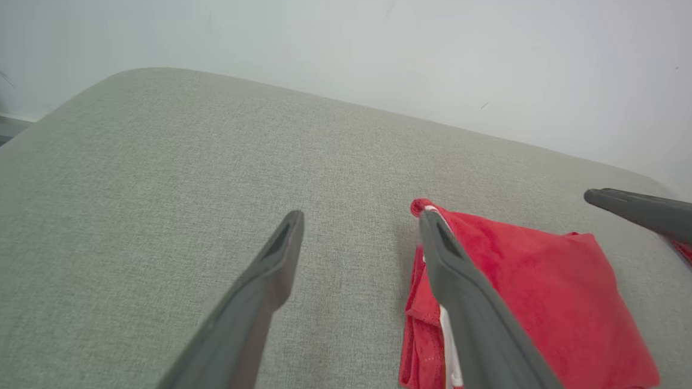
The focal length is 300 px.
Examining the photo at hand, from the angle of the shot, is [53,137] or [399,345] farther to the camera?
[53,137]

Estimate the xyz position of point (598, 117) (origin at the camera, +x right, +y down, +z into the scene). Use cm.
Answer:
(58.9, -17.9, 64.0)

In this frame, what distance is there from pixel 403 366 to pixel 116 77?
0.486 meters

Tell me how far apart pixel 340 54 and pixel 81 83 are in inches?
21.52

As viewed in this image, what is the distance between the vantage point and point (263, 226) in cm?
23.5

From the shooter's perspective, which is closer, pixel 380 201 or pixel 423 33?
pixel 380 201

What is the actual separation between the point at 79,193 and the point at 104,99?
0.172m

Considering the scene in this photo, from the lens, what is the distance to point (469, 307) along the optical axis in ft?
0.220

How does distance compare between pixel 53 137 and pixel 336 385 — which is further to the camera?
pixel 53 137

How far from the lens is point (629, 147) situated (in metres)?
0.691

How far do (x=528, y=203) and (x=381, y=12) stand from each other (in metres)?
0.411

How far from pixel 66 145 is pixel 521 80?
728 mm

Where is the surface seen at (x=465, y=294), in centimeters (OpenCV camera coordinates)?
(2.9, 2.4, 7.0)

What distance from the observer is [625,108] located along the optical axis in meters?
0.624

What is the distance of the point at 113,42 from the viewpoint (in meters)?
0.549

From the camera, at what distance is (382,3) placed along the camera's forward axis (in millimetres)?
501

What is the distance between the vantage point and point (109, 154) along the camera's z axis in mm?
264

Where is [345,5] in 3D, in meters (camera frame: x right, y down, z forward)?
(-0.002, -0.335, 0.504)

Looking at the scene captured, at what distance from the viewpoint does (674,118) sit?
63.5cm

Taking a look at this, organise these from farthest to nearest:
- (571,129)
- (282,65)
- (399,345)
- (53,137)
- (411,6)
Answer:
1. (571,129)
2. (282,65)
3. (411,6)
4. (53,137)
5. (399,345)

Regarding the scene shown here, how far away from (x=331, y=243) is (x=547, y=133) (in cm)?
67.9

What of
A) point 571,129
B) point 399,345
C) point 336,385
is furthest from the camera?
point 571,129

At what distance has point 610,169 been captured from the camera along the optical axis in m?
0.521
